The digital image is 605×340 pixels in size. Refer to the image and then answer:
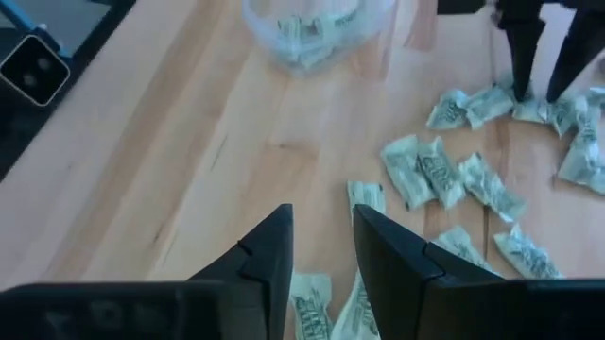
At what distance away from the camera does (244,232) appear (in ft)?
0.724

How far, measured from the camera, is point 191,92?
0.275 metres

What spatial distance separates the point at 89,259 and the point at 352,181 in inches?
7.66

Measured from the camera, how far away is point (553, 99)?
26.2cm

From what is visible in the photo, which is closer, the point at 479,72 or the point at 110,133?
the point at 110,133

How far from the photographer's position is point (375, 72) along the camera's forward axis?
290 millimetres

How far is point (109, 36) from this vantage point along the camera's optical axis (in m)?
0.303

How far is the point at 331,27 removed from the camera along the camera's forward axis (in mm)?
283

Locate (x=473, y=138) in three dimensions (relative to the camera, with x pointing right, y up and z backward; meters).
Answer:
(0.147, 0.026, -0.259)

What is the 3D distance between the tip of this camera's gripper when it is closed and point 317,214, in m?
0.120

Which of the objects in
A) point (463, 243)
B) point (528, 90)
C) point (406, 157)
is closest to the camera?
point (463, 243)

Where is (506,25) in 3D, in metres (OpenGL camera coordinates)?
(0.158, 0.110, -0.233)

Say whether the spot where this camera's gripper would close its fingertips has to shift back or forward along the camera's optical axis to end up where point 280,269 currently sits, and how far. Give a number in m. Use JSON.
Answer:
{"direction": "back", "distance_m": 0.039}

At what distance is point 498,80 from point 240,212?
10.45 inches

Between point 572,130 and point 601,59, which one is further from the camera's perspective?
point 601,59

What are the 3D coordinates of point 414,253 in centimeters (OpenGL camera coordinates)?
(2.7, -2.0, -7.2)

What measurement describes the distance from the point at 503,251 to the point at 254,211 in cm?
17.8

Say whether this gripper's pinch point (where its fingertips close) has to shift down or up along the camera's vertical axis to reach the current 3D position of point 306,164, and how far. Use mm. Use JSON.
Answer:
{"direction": "up", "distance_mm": 22}

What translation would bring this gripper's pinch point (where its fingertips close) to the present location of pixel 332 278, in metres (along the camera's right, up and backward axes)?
(0.012, -0.055, -0.099)

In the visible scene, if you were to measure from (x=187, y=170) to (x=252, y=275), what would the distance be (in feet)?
0.651

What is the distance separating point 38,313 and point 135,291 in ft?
0.039

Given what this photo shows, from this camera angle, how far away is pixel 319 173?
0.797ft

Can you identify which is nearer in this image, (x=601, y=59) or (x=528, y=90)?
(x=528, y=90)

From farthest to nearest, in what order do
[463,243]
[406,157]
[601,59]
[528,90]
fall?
[601,59] > [528,90] > [406,157] > [463,243]

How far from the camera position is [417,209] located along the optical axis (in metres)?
0.231

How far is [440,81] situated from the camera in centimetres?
28.6

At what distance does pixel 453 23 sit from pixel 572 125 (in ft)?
0.491
